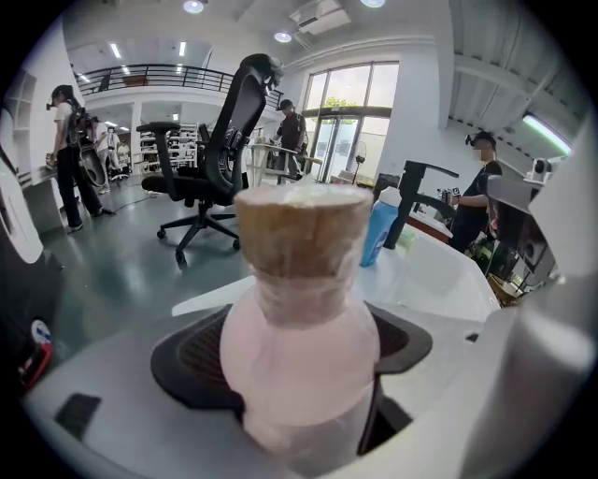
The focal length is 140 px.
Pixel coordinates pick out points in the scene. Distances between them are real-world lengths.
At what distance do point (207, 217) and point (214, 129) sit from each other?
600 mm

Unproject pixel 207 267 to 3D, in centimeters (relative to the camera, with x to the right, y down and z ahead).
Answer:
(-53.4, 17.7, 74.7)

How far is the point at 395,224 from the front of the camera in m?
0.246

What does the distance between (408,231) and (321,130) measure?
5.515 meters

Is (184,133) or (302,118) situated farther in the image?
(184,133)

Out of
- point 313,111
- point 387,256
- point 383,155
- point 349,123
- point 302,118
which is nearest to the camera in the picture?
point 387,256

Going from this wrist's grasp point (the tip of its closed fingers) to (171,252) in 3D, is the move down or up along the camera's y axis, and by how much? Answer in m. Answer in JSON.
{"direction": "down", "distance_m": 0.045}

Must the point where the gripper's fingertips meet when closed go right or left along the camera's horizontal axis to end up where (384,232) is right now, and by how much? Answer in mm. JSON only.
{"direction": "right", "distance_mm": 105}

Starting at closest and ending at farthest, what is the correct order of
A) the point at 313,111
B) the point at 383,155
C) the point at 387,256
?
the point at 387,256 < the point at 383,155 < the point at 313,111

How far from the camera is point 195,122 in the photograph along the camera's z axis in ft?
12.051

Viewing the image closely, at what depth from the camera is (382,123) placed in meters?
2.981

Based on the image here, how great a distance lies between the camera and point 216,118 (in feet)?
12.759

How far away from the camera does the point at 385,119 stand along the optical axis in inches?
113.19

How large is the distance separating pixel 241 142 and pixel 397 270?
2.914ft

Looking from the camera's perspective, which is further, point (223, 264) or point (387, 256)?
point (223, 264)

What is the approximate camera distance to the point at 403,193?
22.6cm

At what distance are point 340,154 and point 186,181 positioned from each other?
4778mm

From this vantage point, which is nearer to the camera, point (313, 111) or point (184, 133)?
point (184, 133)

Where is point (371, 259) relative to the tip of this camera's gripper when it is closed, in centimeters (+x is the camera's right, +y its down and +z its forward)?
(9.7, -2.2, 7.7)

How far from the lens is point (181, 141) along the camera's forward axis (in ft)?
11.025

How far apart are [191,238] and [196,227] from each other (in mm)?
74

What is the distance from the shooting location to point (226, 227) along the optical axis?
3.051 ft

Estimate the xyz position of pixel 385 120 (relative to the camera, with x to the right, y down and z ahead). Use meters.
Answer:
(2.456, -3.293, 2.886)

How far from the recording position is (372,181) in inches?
145.44

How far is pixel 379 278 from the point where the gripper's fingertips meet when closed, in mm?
127

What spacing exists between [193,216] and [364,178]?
437.5 centimetres

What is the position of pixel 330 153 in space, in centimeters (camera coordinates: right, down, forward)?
(111.4, -287.2, 436.5)
